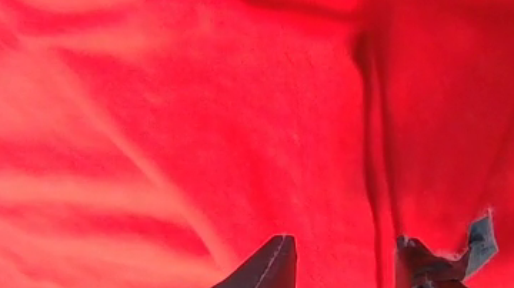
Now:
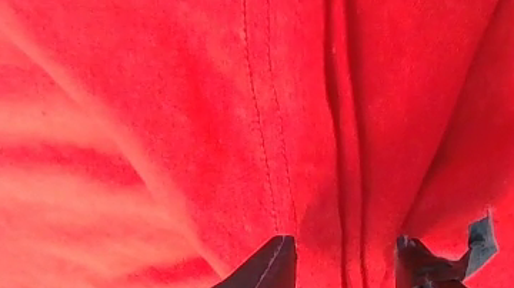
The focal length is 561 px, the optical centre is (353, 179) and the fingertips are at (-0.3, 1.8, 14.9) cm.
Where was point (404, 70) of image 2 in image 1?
[433, 172]
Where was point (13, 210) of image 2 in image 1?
[99, 269]
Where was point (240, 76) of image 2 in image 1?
[294, 171]
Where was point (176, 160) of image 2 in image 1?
[238, 236]
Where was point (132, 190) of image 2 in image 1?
[199, 258]
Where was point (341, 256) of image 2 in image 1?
out of view
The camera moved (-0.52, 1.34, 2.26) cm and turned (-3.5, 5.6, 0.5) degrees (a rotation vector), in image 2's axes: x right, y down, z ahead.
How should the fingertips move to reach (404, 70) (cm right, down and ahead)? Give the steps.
Match in image 1: (433, 172)
Lens distortion: small
Corrected for the turn = (433, 172) rotated by (3.5, -5.6, -0.5) degrees = (378, 137)
Parallax in y = 137 − 70 = 67 px
Pixels from centre = 137 − 179 = -42 px
Depth = (focal length × move down − pixels from centre × move ahead) / parallax = (561 × 1.34 − (-42) × 2.26) / 67 = (751.74 − (-94.92)) / 67 = 846.66 / 67 = 12.6 cm
Right of the camera = (x − centre x) × depth / focal length = (404 − 353) × 12.6 / 561 = 1.1 cm
Down from the camera = (y − centre y) × depth / focal length = (70 − 179) × 12.6 / 561 = -2.4 cm
From the fingertips = (right, down, depth) − fingertips = (1.1, -2.4, 12.6) − (-0.3, 1.8, 14.9) = (1.4, -4.2, -2.3) cm
Between the fingers? no
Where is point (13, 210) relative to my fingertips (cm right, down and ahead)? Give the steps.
Match in image 1: (99, 269)
Lens distortion: small
Corrected for the turn = (99, 269) rotated by (3.5, -5.6, -0.5) degrees = (33, 240)
Parallax in y = 240 − 210 = 30 px
Pixels from centre = 240 − 179 = 61 px
Depth = (focal length × move down − pixels from centre × move ahead) / parallax = (561 × 1.34 − 61 × 2.26) / 30 = (751.74 − 137.86) / 30 = 613.88 / 30 = 20.5 cm
Right of the camera ≈ -12.6 cm
Down from the camera ≈ 1.2 cm
From the fingertips = (right, down, depth) − fingertips = (-12.6, 1.2, 20.5) − (-0.3, 1.8, 14.9) = (-12.3, -0.6, 5.6) cm
Between the fingers? no
